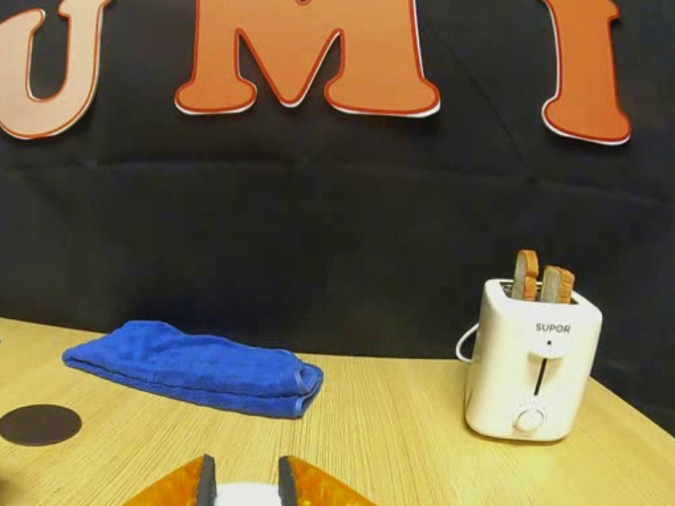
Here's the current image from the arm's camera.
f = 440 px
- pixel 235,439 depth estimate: 0.387 m
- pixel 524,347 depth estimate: 0.375 m
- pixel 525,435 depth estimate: 0.374 m
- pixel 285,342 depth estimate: 0.649 m
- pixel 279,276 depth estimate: 0.618 m
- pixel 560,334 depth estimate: 0.358 m
